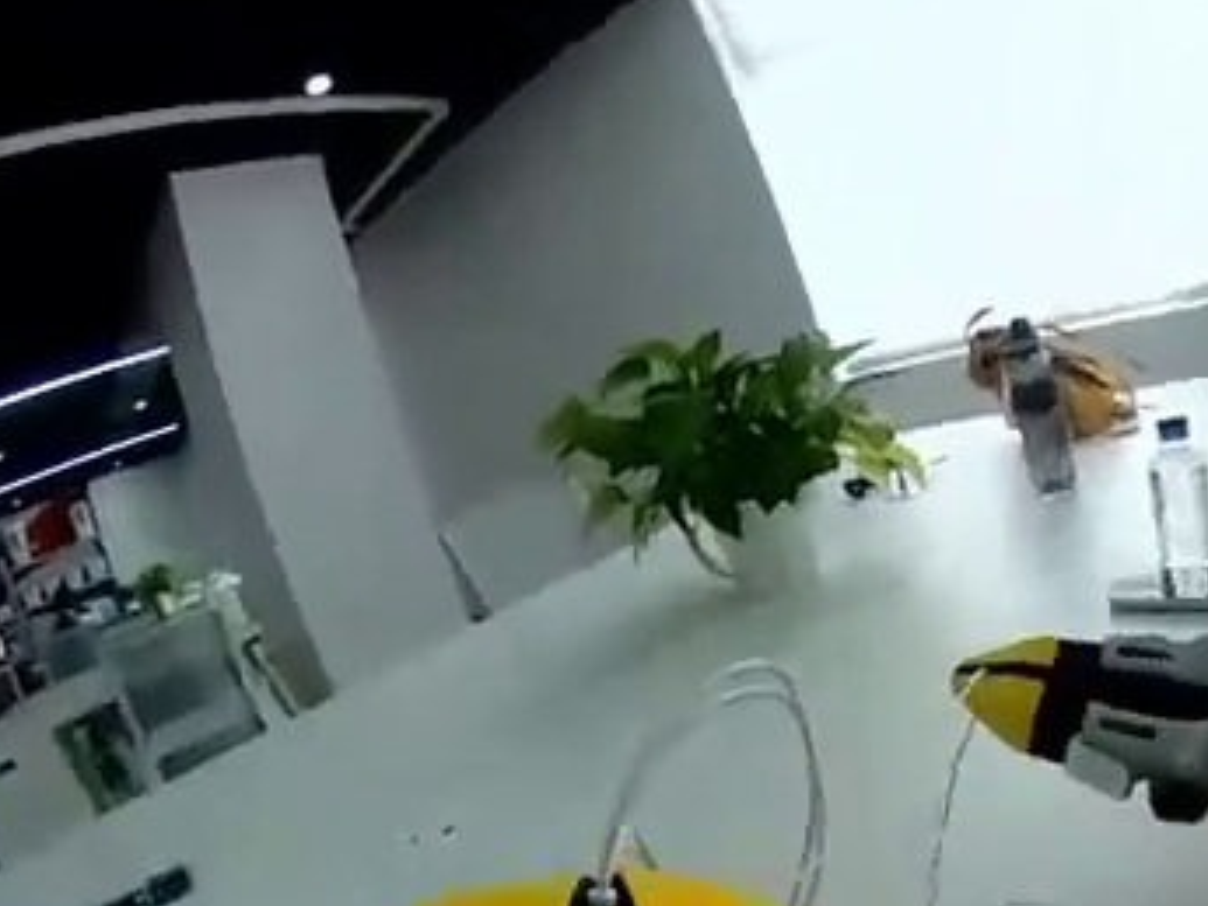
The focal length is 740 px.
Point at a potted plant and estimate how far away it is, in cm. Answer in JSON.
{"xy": [695, 435], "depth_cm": 83.4}
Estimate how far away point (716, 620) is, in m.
0.881
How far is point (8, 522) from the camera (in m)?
3.890
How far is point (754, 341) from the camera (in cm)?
248.3
